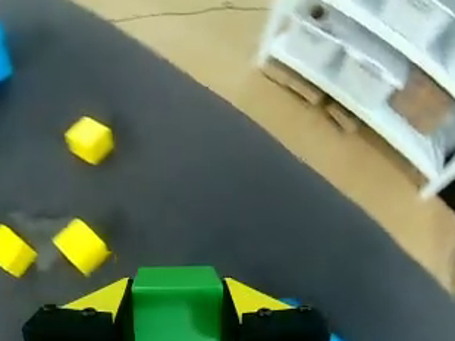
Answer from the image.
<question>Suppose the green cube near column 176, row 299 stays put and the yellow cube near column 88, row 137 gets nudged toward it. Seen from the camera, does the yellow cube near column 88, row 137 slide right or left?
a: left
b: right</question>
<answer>b</answer>
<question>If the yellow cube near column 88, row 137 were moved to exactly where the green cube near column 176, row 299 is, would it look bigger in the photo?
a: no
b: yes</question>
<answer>b</answer>
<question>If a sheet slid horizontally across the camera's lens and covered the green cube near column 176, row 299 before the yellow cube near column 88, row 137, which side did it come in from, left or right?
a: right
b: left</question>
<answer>a</answer>
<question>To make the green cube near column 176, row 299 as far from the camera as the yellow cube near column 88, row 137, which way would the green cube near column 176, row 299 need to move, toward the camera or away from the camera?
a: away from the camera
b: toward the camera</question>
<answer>a</answer>
